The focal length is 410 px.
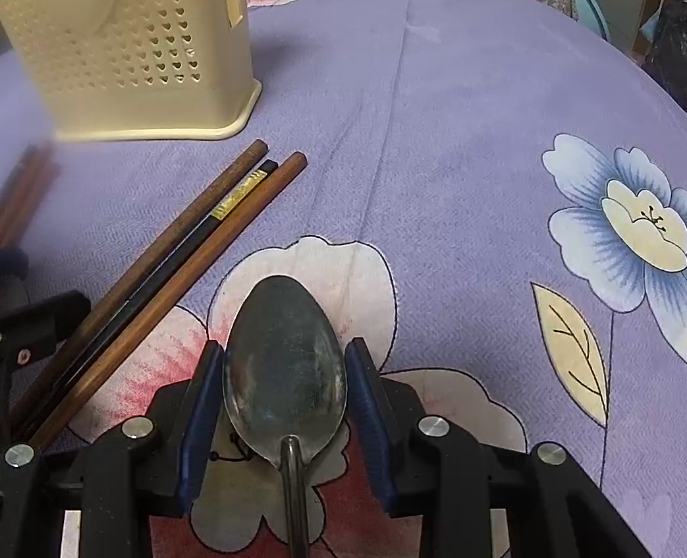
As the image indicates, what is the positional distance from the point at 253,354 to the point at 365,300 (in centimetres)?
4.9

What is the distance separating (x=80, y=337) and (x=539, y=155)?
233 millimetres

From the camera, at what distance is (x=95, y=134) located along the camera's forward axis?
0.644 feet

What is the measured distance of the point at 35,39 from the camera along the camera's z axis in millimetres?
138

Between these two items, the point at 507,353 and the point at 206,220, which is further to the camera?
the point at 206,220

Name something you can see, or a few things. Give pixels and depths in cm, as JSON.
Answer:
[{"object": "metal spoon", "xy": [283, 371], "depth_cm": 11.1}]

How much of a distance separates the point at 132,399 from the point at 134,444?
59 millimetres

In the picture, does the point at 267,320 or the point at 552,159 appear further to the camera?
the point at 552,159

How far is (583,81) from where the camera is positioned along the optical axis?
252 millimetres

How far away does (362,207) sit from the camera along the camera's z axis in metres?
0.170

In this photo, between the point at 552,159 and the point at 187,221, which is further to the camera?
the point at 552,159

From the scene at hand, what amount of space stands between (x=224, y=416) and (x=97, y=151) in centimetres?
17.2

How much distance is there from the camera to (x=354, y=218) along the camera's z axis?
16.6cm

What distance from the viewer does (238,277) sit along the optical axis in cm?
14.9

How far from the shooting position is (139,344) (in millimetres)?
131

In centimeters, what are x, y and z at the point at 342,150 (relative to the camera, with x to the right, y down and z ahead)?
(0.0, -6.2, 19.1)

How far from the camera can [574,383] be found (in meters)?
0.127

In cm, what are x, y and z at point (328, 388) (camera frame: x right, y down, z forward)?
(-0.4, 3.2, 11.4)
